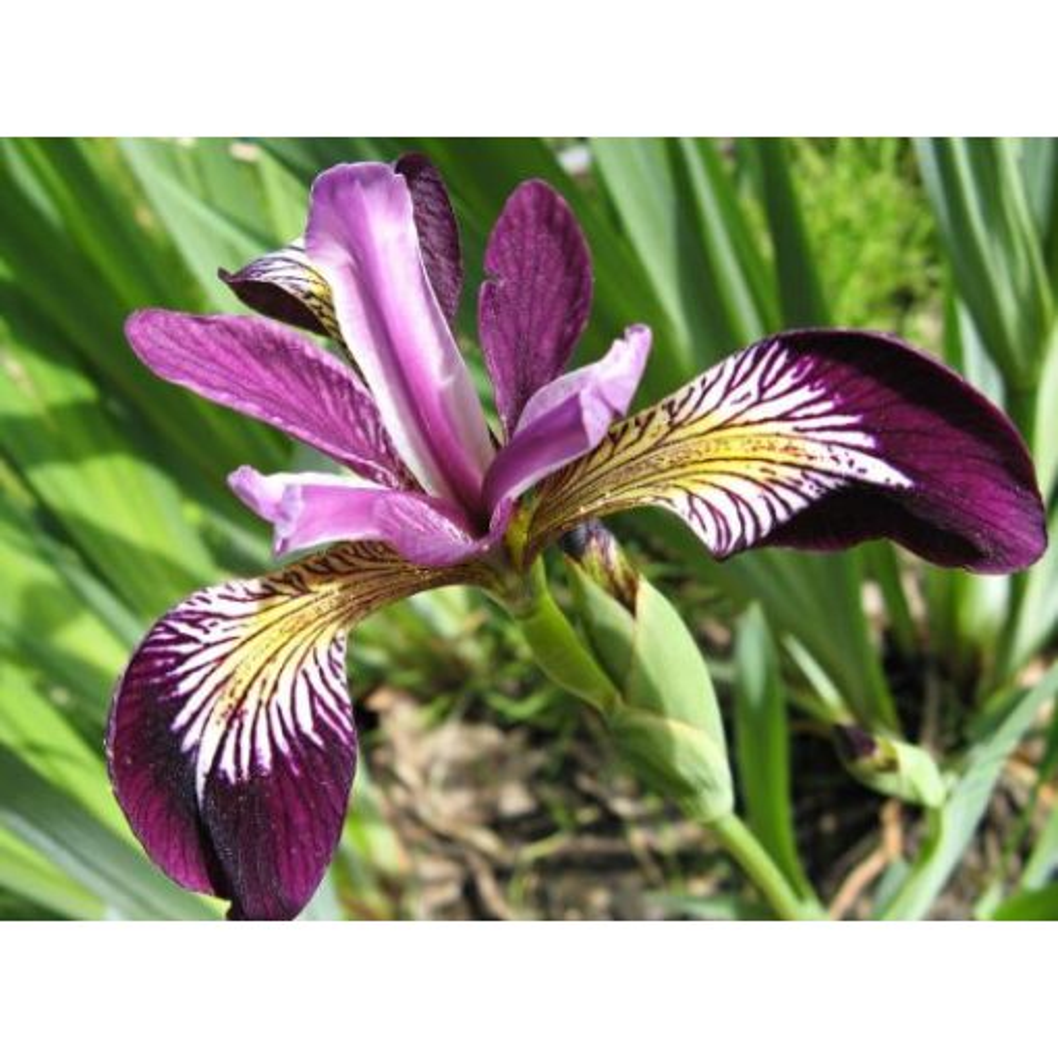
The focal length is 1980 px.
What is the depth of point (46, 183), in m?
0.269
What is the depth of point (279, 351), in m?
0.194
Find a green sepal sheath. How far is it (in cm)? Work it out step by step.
Location: (658, 695)
Edges: (571, 559), (714, 820)
Span in pixels = sqrt((714 - 571)^2 + (820 - 559)^2) = 298 px
True span ≈ 3.0 cm
Distance from the camera = focal length * true span / span in pixels = 1980 * 3.0 / 298 = 19.9 cm
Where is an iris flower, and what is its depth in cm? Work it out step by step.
Location: (482, 488)
Edges: (117, 687), (888, 339)
Span in pixels = sqrt((888 - 117)^2 + (687 - 339)^2) = 846 px
True span ≈ 8.2 cm
Distance from the camera = focal length * true span / span in pixels = 1980 * 8.2 / 846 = 19.2 cm
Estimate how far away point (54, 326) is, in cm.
28.3
